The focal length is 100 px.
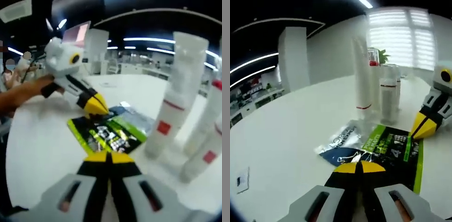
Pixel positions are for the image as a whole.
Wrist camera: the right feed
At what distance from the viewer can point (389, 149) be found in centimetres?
12.4

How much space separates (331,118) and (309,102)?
217mm

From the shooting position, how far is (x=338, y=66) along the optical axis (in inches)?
107.60

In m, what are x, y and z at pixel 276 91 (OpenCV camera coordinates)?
(-1.616, -0.501, 2.029)

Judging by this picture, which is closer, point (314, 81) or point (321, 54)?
point (321, 54)

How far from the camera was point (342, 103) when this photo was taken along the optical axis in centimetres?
34.1

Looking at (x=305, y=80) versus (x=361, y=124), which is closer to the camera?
(x=361, y=124)

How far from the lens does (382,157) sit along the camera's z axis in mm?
114

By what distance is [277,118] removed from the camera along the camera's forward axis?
0.317m

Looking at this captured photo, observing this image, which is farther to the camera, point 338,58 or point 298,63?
point 338,58

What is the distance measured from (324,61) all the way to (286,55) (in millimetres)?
1359

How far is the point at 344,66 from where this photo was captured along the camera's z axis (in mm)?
2614

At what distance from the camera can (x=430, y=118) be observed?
11.4cm

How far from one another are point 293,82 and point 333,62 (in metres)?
1.345

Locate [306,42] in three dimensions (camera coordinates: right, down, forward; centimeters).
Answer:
(-111.0, -198.6, 221.5)

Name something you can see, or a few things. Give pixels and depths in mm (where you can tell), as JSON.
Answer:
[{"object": "small green plant", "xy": [383, 56], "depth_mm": 804}, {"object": "small card", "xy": [242, 179]}, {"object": "broad white tabletop", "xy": [288, 139], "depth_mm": 196}, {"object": "green-and-black packet", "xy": [397, 151], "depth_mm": 116}, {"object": "white column", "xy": [293, 60], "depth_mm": 2133}, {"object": "blue-and-silver packet", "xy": [341, 145], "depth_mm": 152}]

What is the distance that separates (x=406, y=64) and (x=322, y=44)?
261.9 cm

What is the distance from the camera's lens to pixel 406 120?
18.8cm
